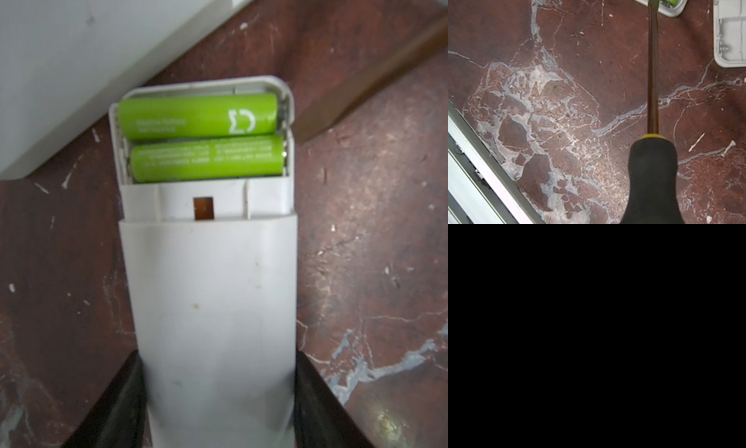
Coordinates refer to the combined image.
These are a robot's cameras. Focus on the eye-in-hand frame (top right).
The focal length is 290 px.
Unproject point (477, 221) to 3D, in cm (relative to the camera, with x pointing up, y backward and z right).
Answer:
(-8.0, -24.1, -9.0)

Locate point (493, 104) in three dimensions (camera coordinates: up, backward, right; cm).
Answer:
(0.4, -23.5, -7.5)

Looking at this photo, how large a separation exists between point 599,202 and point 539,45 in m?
0.115

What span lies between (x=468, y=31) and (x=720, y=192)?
21.4 centimetres

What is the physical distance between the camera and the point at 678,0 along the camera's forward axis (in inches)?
7.14

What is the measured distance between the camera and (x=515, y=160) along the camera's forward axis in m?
0.231

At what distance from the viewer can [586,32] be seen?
21.1cm

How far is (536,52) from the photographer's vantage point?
0.734 feet

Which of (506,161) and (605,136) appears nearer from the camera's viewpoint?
(605,136)

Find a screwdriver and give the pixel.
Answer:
(651, 200)

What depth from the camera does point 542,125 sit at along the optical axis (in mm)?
223

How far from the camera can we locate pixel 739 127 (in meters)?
0.179

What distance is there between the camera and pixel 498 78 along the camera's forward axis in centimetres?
23.3

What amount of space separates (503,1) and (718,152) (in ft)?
0.603

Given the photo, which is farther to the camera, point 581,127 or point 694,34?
point 581,127

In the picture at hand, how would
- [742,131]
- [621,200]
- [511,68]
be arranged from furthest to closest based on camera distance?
[511,68]
[621,200]
[742,131]

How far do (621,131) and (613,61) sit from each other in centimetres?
4.6

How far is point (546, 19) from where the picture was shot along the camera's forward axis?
22.1 cm
